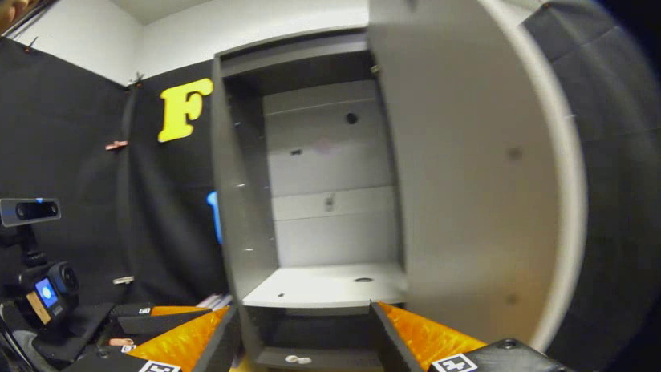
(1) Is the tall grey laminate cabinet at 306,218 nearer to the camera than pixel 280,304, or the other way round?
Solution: pixel 280,304
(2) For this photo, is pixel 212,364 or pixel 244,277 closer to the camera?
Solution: pixel 212,364
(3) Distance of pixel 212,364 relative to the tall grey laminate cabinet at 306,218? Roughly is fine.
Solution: 66 cm
